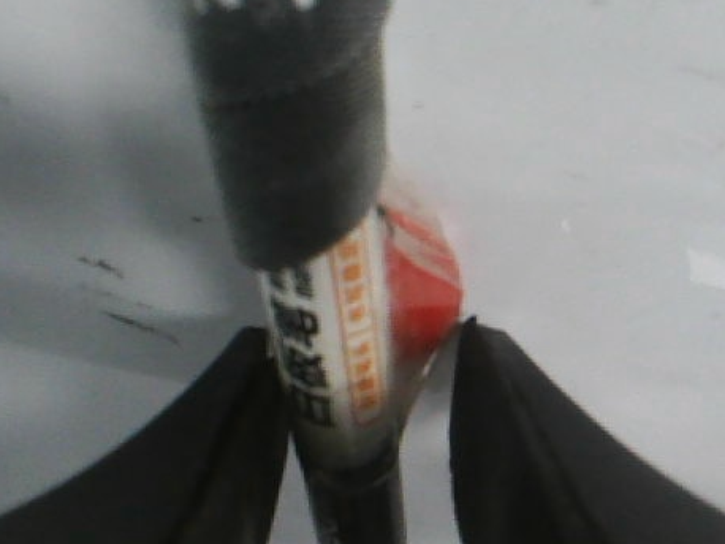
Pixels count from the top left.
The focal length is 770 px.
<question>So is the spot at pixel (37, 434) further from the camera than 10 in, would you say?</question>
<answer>nope</answer>
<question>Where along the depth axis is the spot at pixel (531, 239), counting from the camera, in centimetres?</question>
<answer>12.0</answer>
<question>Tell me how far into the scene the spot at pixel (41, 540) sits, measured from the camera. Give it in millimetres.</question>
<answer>65</answer>
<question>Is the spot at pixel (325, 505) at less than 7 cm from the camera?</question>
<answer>nope</answer>
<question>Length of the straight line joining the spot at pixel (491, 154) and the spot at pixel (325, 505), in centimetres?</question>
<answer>5.6</answer>
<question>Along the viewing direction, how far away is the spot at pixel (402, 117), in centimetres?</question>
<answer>10.8</answer>
